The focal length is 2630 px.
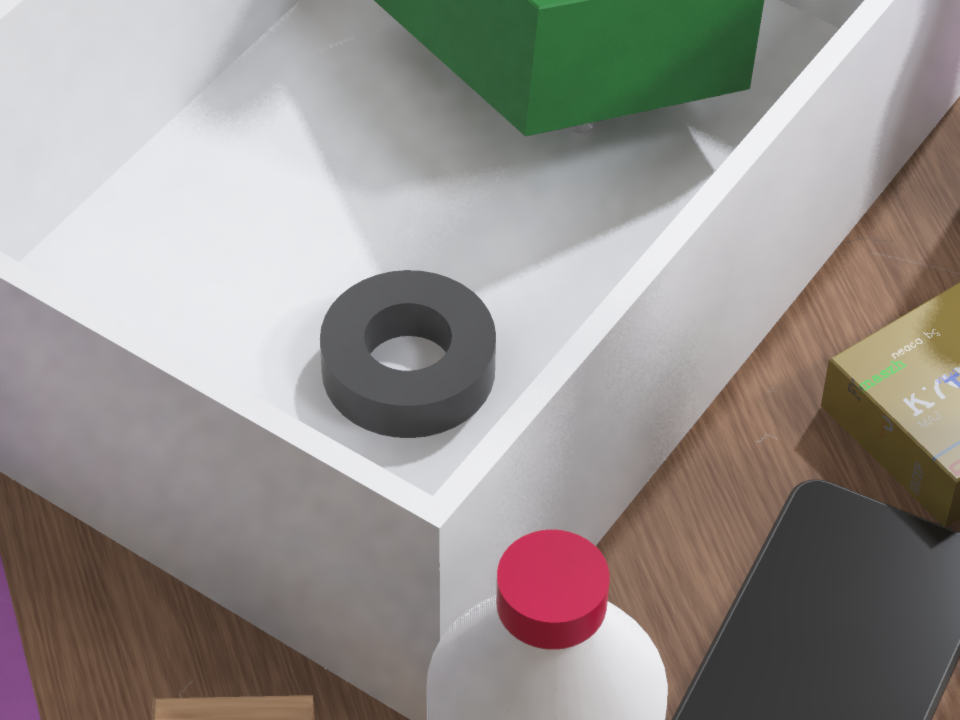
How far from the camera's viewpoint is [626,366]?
863mm

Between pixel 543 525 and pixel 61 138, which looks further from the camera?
pixel 61 138

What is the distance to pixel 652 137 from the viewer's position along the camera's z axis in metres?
1.048

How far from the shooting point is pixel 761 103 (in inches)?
41.78

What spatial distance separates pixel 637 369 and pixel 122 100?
25.7 cm

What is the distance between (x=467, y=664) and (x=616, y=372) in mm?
163

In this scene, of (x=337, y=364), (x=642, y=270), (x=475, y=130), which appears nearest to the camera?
(x=642, y=270)

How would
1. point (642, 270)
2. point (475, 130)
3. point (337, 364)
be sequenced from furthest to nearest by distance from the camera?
point (475, 130)
point (337, 364)
point (642, 270)

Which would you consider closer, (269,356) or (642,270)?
(642,270)

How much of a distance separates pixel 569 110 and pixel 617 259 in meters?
0.063

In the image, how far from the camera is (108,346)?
83.1cm

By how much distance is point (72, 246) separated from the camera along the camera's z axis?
1.009 m

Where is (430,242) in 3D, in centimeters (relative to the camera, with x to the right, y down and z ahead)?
(-1.9, -4.5, 101.2)

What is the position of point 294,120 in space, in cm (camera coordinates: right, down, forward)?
(-7.4, -9.6, 105.2)

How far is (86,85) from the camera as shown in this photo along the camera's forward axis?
3.237 feet

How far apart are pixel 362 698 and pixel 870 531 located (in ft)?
0.617

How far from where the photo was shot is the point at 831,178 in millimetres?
966

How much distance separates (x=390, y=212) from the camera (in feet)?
3.351

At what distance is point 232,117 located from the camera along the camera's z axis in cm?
105.3

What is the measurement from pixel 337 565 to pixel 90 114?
0.814ft

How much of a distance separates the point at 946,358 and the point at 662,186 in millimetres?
146

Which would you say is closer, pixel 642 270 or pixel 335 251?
pixel 642 270

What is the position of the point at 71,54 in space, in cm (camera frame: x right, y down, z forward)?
(-15.1, -11.3, 96.8)
